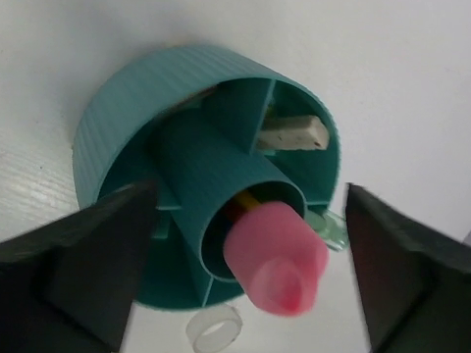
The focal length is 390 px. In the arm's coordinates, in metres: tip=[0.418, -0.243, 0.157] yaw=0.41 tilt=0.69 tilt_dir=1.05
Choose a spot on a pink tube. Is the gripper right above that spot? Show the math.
Pink tube: pixel (275, 259)
Going straight down, the gripper lands at: (139, 86)
Gap right in the picture: about 0.006 m
Gap up in the picture: about -0.030 m
Picture right, in the arm's axes = (cos(yaw), sin(yaw)) = (cos(0.41), sin(0.41)) = (0.917, 0.399)
Picture up, in the arm's axes = (-sin(yaw), cos(yaw)) = (-0.399, 0.917)
Move = gap right * picture right + gap up * picture up = 0.006 * (0.917, 0.399) + (-0.030) * (-0.399, 0.917) = (0.017, -0.025) m
New position = tip + move = (0.418, -0.243) + (0.017, -0.025) = (0.435, -0.268) m
Length of the move = sqrt(0.017^2 + (-0.025)^2) = 0.030 m
Lined up (within 0.02 m)? 0.030 >= 0.02, so no
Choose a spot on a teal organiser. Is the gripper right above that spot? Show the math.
Teal organiser: pixel (118, 132)
Going straight down, the gripper lands at: (139, 86)
Gap right in the picture: about -0.033 m
Gap up in the picture: about 0.010 m, after correcting for the viewing angle (in raw pixels, the point is below the landing spot)
Picture right, in the arm's axes = (cos(yaw), sin(yaw)) = (cos(0.41), sin(0.41)) = (0.917, 0.399)
Picture up, in the arm's axes = (-sin(yaw), cos(yaw)) = (-0.399, 0.917)
Move = gap right * picture right + gap up * picture up = -0.033 * (0.917, 0.399) + 0.010 * (-0.399, 0.917) = (-0.034, -0.004) m
New position = tip + move = (0.418, -0.243) + (-0.034, -0.004) = (0.384, -0.247) m
Length of the move = sqrt((-0.034)^2 + (-0.004)^2) = 0.034 m
Lined up (within 0.02 m)? 0.034 >= 0.02, so no
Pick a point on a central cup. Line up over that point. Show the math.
Central cup: pixel (207, 178)
Going straight down, the gripper lands at: (139, 86)
Gap right in the picture: about 0.001 m
Gap up in the picture: about -0.018 m
Picture right, in the arm's axes = (cos(yaw), sin(yaw)) = (cos(0.41), sin(0.41)) = (0.917, 0.399)
Picture up, in the arm's axes = (-sin(yaw), cos(yaw)) = (-0.399, 0.917)
Move = gap right * picture right + gap up * picture up = 0.001 * (0.917, 0.399) + (-0.018) * (-0.399, 0.917) = (0.008, -0.016) m
New position = tip + move = (0.418, -0.243) + (0.008, -0.016) = (0.426, -0.259) m
Length of the move = sqrt(0.008^2 + (-0.016)^2) = 0.018 m
Already lined up (within 0.02 m)? 0.018 < 0.02, so yes
